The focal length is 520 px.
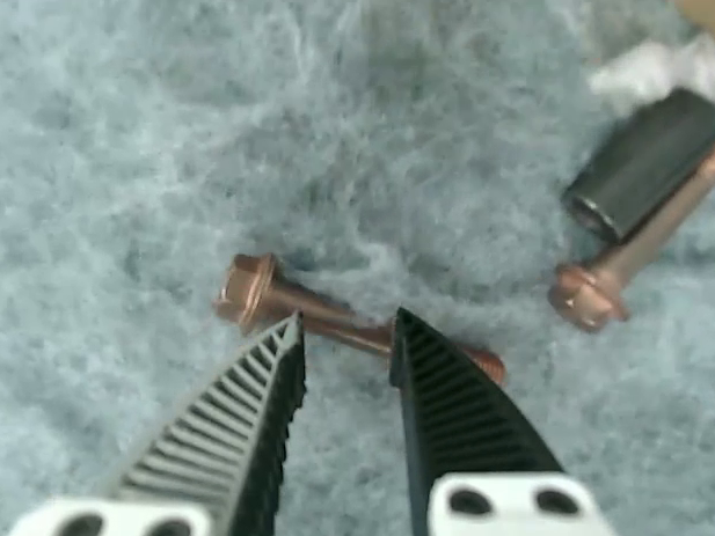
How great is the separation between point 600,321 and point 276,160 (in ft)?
0.278

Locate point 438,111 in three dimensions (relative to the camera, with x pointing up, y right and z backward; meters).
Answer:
(0.035, 0.018, -0.118)

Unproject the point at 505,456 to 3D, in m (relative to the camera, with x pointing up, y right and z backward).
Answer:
(-0.031, 0.024, -0.084)

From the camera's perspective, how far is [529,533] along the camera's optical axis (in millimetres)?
69

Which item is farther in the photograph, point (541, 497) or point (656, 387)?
point (656, 387)

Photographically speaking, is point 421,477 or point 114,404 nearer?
point 421,477

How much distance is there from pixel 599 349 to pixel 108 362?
0.119 m

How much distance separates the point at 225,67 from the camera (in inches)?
4.30

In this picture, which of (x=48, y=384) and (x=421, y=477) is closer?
(x=421, y=477)

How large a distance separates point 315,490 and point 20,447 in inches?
2.96

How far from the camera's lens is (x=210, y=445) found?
88mm

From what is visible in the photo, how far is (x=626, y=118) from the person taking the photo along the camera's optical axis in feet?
0.396

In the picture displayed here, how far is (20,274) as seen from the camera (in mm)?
120

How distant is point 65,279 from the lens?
120mm

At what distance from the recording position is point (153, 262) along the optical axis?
11.9 cm

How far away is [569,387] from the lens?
131 millimetres

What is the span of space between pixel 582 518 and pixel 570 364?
63 mm

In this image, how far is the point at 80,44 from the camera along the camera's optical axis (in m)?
0.108

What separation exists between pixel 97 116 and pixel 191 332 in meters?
0.051

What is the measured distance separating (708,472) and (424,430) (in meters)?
0.097

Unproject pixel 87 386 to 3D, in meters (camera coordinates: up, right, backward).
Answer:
(-0.029, -0.065, -0.127)
